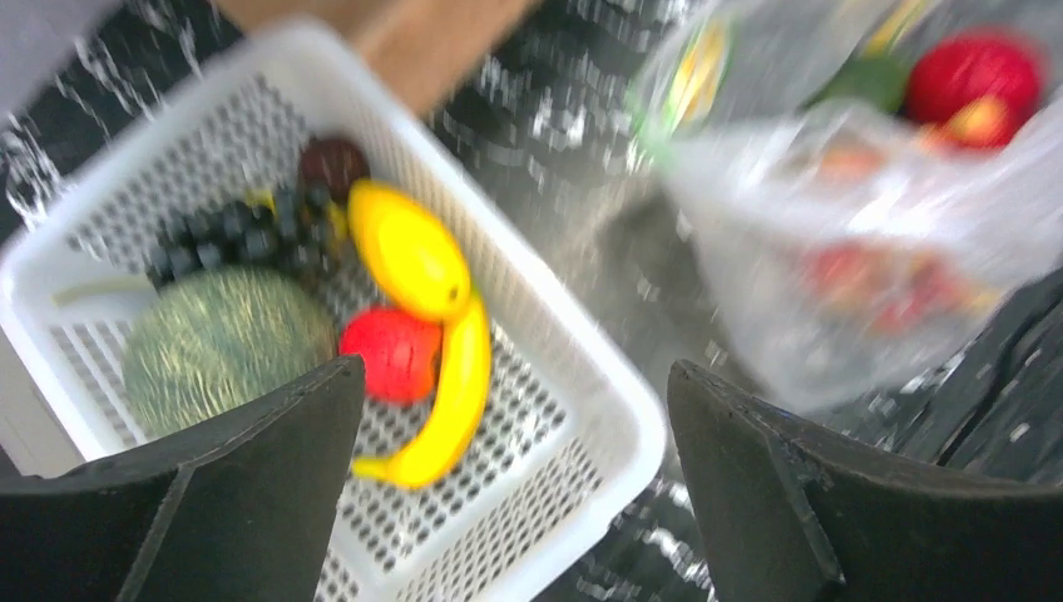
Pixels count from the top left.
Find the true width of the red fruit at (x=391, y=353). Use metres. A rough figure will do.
0.06 metres
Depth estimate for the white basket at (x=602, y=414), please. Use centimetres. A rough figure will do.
31 centimetres
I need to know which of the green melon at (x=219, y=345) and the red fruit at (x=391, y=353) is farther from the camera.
the red fruit
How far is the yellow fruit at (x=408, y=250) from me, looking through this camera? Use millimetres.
324 millimetres
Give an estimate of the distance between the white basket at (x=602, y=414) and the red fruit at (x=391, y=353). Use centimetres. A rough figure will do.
13 centimetres
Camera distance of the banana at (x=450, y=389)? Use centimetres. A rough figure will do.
35 centimetres
